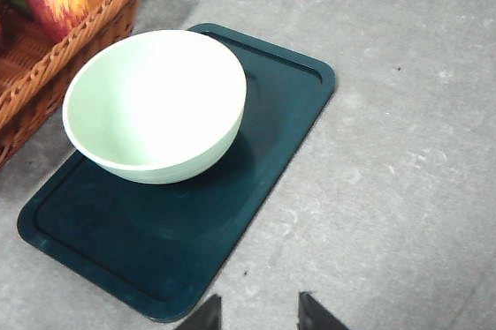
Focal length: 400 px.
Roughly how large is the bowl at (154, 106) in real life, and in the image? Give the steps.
Actual span ≈ 13.1 cm
Edge pixels: (63, 106), (243, 106)
Apparent span = 243 - 63 = 180 px
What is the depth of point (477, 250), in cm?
28.8
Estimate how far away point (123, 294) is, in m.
0.280
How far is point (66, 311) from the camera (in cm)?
28.5
